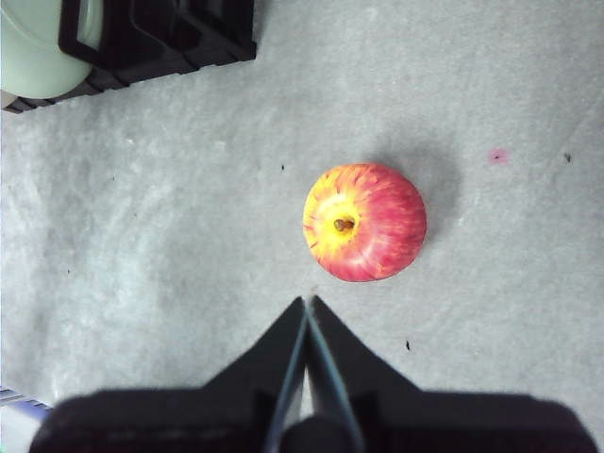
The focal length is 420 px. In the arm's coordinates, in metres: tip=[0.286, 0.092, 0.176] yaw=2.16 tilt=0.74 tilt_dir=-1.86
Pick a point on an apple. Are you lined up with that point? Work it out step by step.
Apple: at (363, 222)
Where the gripper would land, going straight down: (436, 305)
Offset right in the image ≈ -0.021 m
Offset up in the image ≈ 0.046 m
Image right, in the arm's axes = (cos(yaw), sin(yaw)) = (cos(2.16), sin(2.16)) = (-0.556, 0.831)
Image up, in the arm's axes = (-sin(yaw), cos(yaw)) = (-0.831, -0.556)
Move = offset right × image right + offset up × image up = -0.021 × (-0.556, 0.831) + 0.046 × (-0.831, -0.556) = (-0.027, -0.043) m
Target = tip + move = (0.286, 0.092) + (-0.027, -0.043) = (0.259, 0.049) m
Length of the move = √((-0.027)² + (-0.043)²) = 0.051 m
Lined up (within 0.02 m)? 0.051 ≥ 0.02, so no
